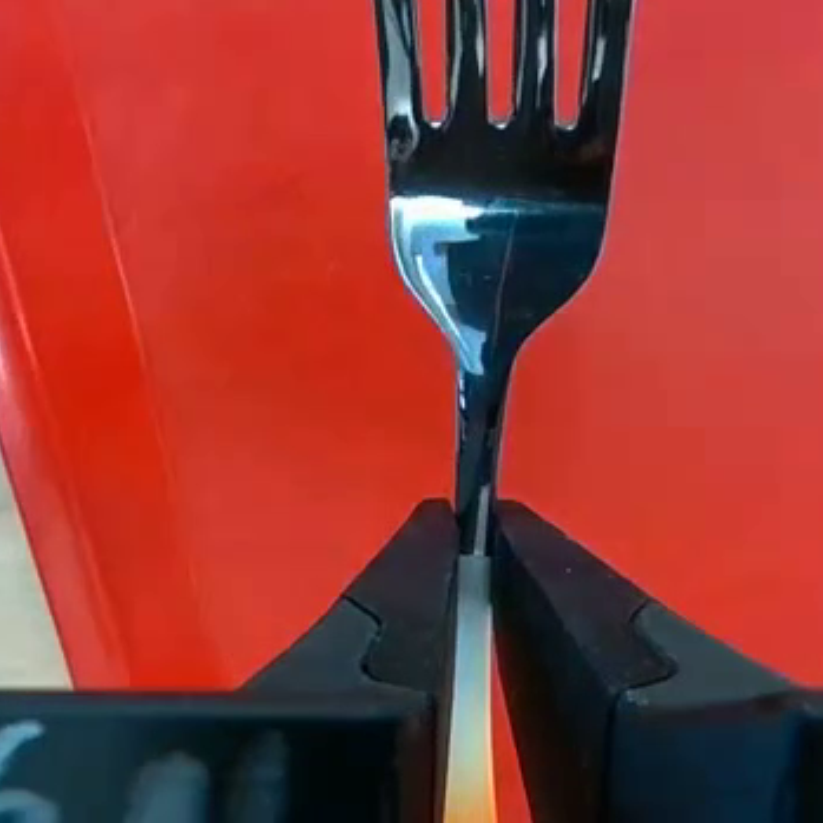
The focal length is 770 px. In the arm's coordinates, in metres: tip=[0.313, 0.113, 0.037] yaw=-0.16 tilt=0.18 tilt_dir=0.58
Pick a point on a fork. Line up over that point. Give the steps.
Fork: at (489, 234)
Going straight down, the gripper lands at: (428, 446)
Offset right in the image ≈ -0.001 m
Offset up in the image ≈ 0.042 m
Image right, in the arm's axes = (cos(yaw), sin(yaw)) = (cos(-0.16), sin(-0.16)) = (0.987, -0.159)
Image up, in the arm's axes = (-sin(yaw), cos(yaw)) = (0.159, 0.987)
Move = offset right × image right + offset up × image up = -0.001 × (0.987, -0.159) + 0.042 × (0.159, 0.987) = (0.006, 0.042) m
New position = tip + move = (0.313, 0.113) + (0.006, 0.042) = (0.319, 0.155) m
Length of the move = √(0.006² + 0.042²) = 0.042 m
Already lined up (within 0.02 m)? 0.042 ≥ 0.02, so no
